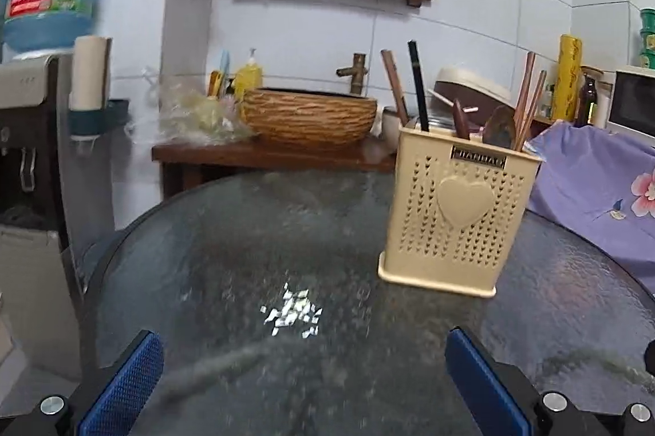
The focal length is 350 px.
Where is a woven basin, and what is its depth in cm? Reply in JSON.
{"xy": [309, 116], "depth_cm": 82.8}
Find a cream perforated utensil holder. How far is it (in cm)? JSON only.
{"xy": [460, 205], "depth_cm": 30.6}
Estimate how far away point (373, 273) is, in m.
0.375
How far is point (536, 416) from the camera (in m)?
0.062
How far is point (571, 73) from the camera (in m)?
0.937
